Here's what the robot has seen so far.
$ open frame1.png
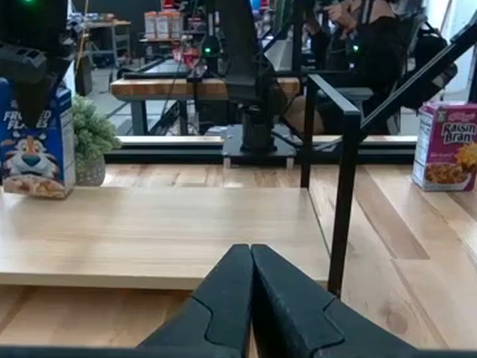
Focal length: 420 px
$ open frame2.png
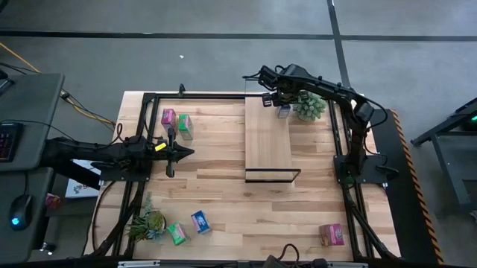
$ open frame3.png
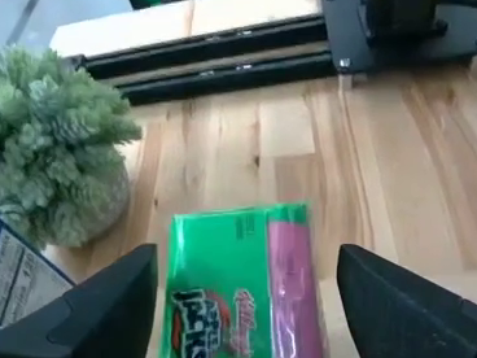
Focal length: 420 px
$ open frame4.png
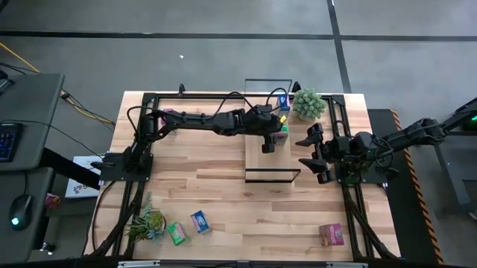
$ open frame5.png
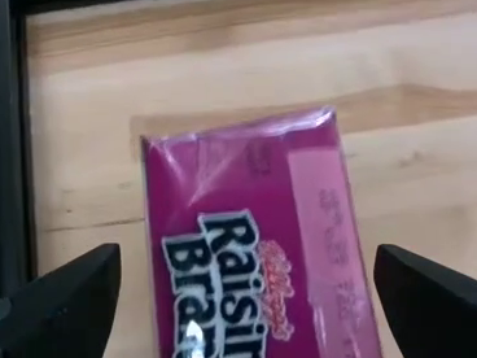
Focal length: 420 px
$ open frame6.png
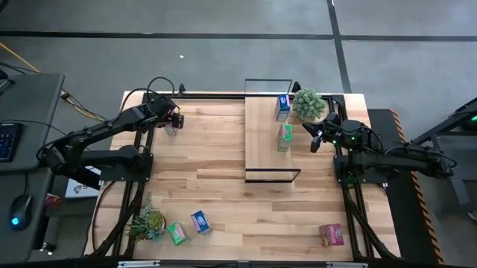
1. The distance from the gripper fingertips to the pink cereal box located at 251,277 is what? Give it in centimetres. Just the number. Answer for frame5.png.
3.0
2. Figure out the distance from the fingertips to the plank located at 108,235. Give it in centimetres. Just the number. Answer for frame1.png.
32.7
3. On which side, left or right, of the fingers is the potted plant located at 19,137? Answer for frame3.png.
left
